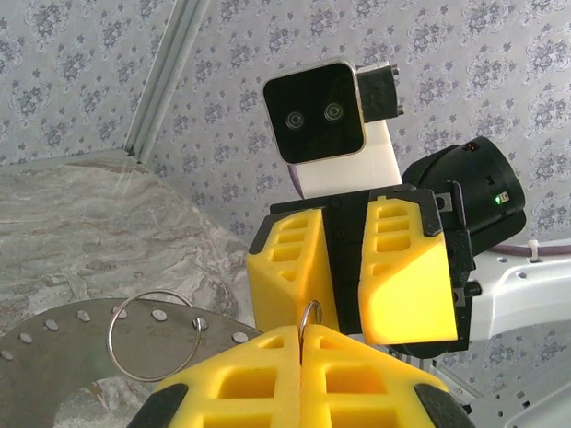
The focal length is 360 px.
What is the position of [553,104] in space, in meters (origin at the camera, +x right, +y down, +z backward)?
(0.425, -0.173, -0.555)

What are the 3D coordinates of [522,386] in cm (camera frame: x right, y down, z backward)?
(24.7, 17.9, -36.7)

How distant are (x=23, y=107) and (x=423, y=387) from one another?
2.273ft

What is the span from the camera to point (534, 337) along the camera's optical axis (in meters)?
0.65

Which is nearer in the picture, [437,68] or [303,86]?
[303,86]

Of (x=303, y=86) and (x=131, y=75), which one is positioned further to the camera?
(x=131, y=75)

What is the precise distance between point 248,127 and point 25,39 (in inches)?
15.04

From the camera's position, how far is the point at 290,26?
0.67 m

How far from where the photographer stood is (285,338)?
0.08 metres

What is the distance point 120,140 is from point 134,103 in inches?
3.60

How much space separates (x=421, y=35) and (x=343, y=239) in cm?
56.2

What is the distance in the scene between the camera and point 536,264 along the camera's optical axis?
0.885 ft

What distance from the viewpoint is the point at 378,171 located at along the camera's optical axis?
17.7cm

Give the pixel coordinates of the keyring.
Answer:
(109, 344)

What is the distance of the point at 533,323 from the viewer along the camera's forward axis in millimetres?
275

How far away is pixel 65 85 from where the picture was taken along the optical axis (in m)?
0.60

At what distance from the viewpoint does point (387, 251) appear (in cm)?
11.9

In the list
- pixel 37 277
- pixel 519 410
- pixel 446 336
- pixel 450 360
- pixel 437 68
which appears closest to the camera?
pixel 446 336
